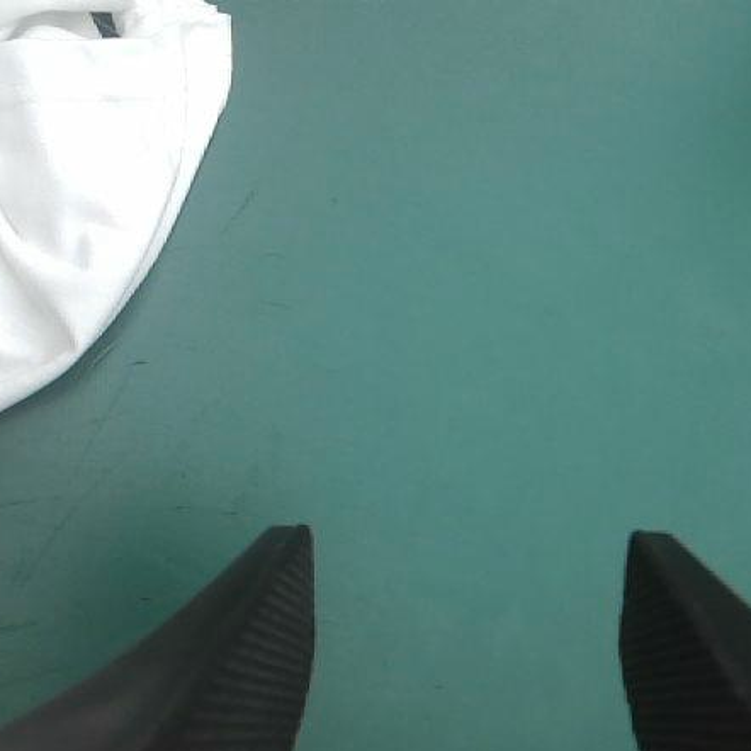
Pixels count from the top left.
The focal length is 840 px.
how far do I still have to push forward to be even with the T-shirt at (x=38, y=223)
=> 8.7 inches
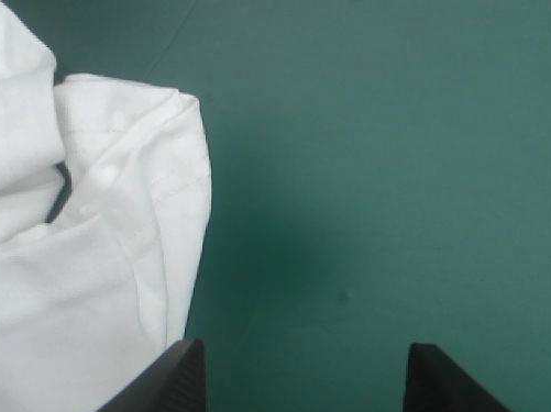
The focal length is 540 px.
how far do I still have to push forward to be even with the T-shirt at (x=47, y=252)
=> 2.5 inches
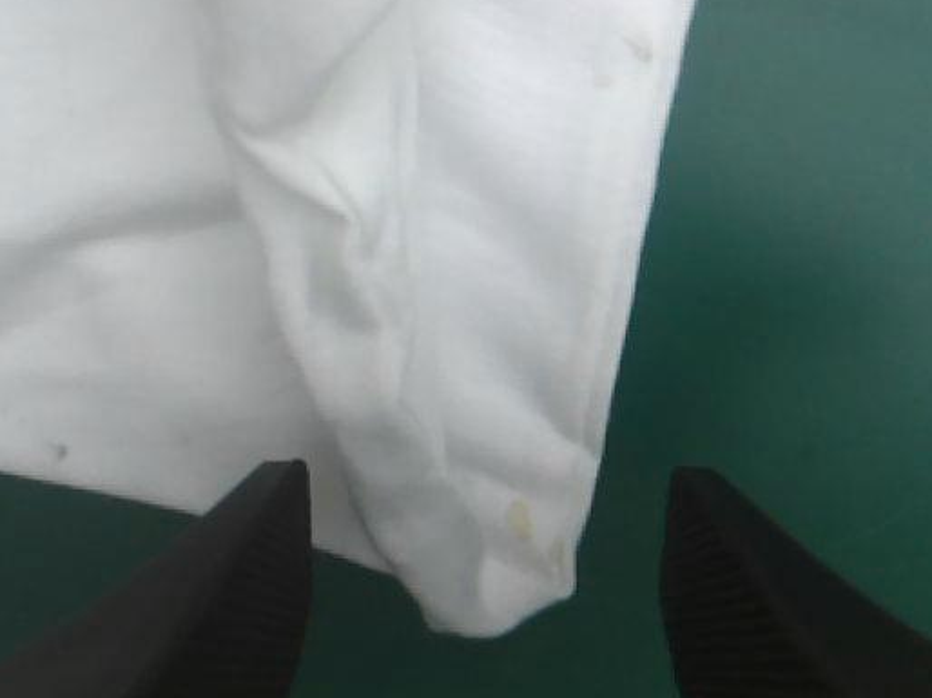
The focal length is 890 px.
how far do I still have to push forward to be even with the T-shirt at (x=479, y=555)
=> 0.5 inches
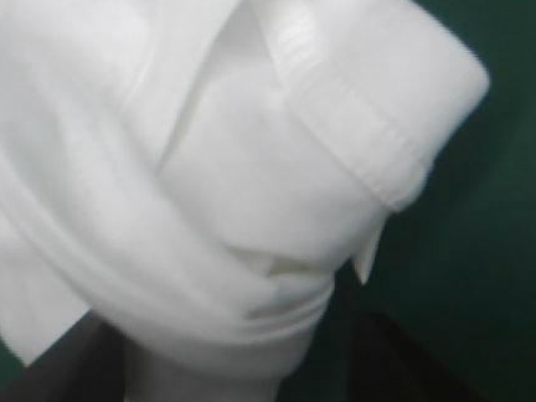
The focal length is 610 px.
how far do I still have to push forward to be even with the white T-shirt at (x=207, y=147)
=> 0.3 inches
